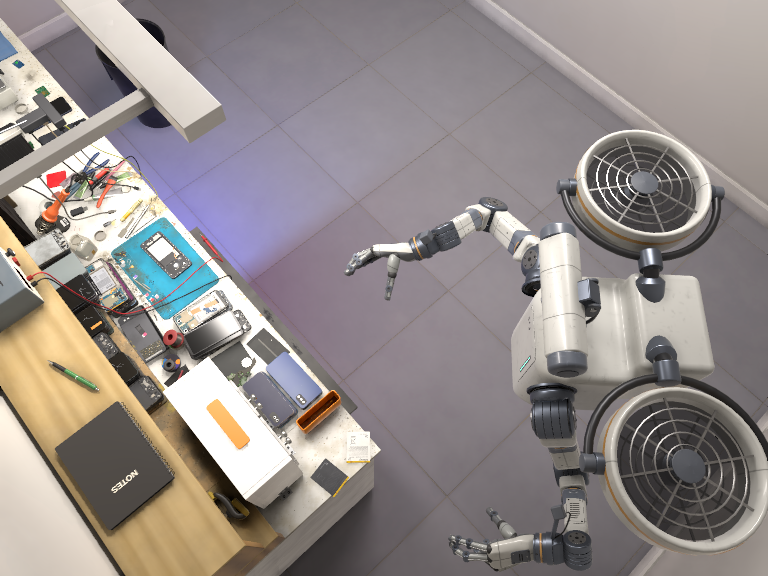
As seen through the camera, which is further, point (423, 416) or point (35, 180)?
point (423, 416)

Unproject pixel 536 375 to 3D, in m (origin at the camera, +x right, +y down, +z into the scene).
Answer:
(0.336, 0.193, 1.328)

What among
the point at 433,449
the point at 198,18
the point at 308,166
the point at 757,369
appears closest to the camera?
the point at 433,449

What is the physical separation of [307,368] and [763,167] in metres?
2.213

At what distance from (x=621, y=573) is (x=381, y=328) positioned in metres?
1.277

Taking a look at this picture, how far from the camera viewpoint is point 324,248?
8.872ft

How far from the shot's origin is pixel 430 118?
9.903 feet

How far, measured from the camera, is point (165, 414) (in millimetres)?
1502

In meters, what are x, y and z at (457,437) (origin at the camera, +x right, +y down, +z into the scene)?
(0.288, 0.587, 2.365)

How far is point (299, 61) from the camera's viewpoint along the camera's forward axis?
316.2 centimetres

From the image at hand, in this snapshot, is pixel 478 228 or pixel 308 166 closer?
pixel 478 228

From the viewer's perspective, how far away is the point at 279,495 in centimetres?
153.7

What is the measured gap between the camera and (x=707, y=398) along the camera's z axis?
3.644 ft

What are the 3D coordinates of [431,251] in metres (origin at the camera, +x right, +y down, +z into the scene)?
(0.113, -0.087, 1.435)

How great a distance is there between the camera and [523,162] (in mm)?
2916

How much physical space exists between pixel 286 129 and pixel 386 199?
0.637m

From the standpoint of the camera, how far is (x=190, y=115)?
2.558 feet

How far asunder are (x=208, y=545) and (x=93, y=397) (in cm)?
40.2

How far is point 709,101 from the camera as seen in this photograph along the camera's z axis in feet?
8.590

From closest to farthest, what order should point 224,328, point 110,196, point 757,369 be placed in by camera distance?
point 224,328 → point 110,196 → point 757,369

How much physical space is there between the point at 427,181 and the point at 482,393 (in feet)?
3.418

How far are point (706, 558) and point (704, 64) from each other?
1929 mm
